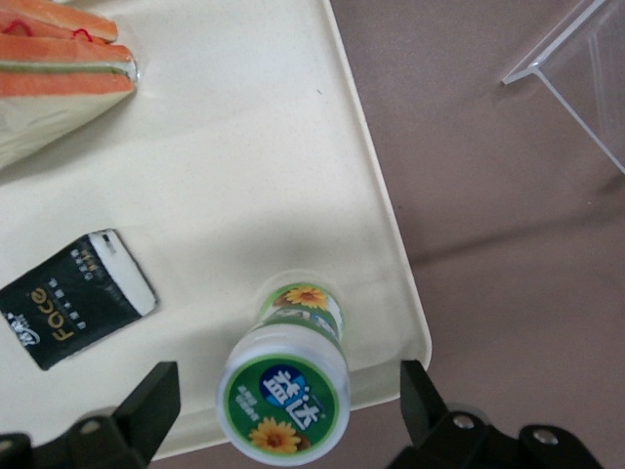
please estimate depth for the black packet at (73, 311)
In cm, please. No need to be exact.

20cm

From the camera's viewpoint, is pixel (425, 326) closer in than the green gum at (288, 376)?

no

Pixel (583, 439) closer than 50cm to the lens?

yes

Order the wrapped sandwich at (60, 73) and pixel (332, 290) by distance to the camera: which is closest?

the wrapped sandwich at (60, 73)

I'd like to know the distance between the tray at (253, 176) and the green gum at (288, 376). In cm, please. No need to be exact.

12cm

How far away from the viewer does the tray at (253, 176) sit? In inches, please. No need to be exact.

8in

